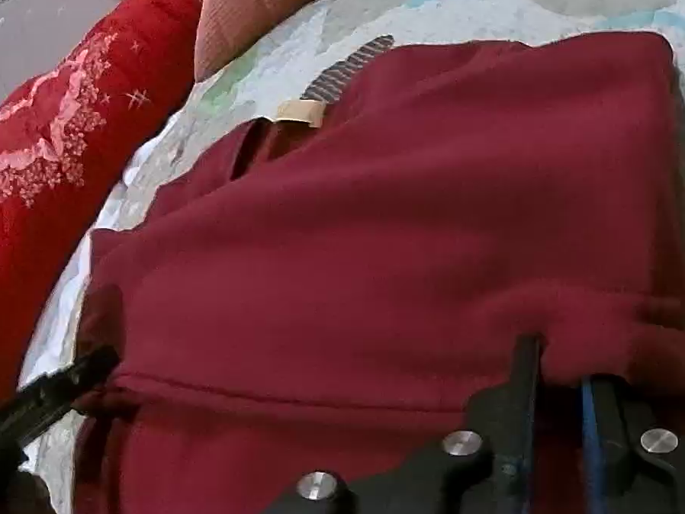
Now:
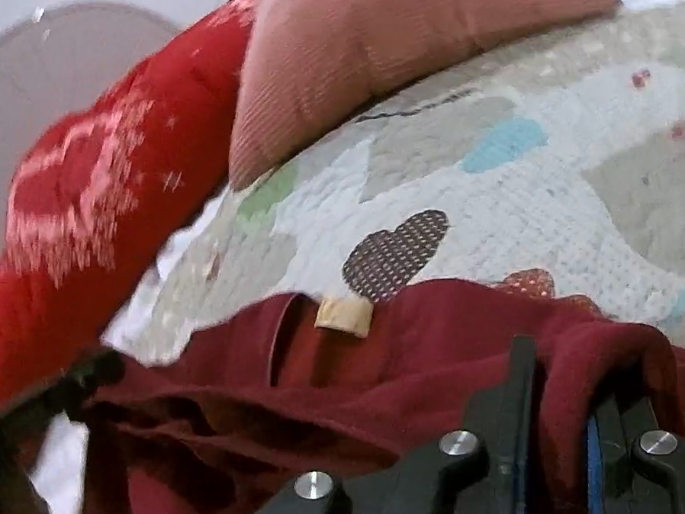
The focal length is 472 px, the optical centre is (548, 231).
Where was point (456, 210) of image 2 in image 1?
[400, 30]
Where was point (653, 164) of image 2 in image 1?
out of view
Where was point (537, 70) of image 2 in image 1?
out of view
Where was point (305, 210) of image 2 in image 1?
[265, 79]
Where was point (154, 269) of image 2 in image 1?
[121, 183]
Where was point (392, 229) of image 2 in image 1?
[344, 59]
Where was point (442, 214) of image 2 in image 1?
[388, 37]
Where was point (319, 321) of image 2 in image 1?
[275, 120]
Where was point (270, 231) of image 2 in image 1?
[232, 105]
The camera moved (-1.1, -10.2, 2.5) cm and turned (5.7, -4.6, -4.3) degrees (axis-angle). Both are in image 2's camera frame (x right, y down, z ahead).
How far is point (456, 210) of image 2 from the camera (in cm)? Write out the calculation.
Same point in image 1: (400, 30)
Lens distortion: too large to triangulate
Estimated depth ≈ 28.7 cm
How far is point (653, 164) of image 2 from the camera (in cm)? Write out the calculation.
Same point in image 1: out of view, so can't triangulate
Estimated depth ≈ 25.0 cm
